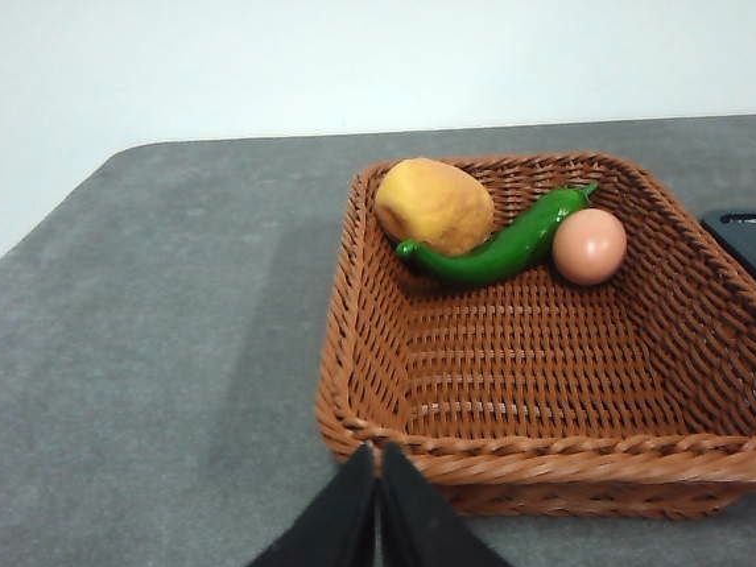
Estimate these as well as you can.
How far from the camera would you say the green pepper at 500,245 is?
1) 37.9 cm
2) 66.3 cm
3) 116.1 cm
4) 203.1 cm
1)
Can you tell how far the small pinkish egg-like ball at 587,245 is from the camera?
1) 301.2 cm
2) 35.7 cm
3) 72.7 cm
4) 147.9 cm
2)
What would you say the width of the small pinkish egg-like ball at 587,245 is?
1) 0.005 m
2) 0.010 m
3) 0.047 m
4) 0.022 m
3)
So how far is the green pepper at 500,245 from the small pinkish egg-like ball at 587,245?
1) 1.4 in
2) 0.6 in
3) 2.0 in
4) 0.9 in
3)
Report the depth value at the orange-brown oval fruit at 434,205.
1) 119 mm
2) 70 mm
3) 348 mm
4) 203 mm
3)
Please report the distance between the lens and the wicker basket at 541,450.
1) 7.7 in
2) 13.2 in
1)
